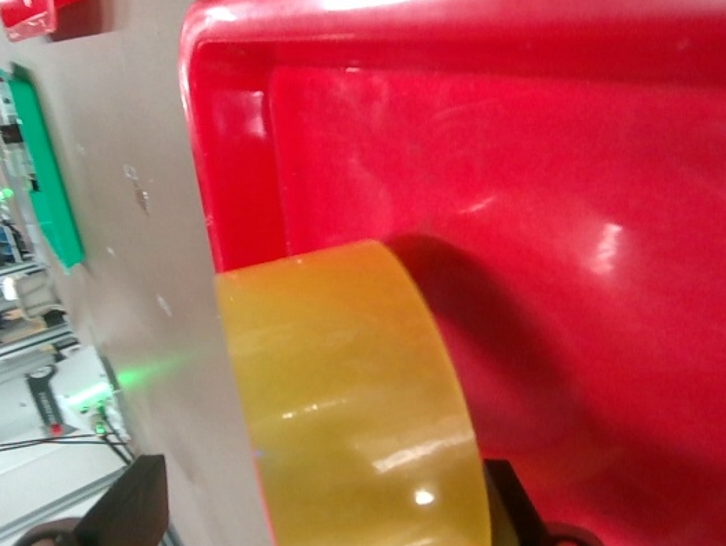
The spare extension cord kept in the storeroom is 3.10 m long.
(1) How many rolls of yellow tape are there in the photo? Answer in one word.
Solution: One
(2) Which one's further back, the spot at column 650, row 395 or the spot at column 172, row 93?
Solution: the spot at column 172, row 93
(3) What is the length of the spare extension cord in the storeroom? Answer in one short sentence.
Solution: The spare extension cord is 3.10 m long.
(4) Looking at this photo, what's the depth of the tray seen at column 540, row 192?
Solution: approx. 13.0 cm
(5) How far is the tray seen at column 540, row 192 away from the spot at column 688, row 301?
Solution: approx. 4.1 cm
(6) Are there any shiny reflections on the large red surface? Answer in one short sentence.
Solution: Yes, bright reflections of light show on the glossy red surface.
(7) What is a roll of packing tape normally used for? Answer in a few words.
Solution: Sealing boxes and packages
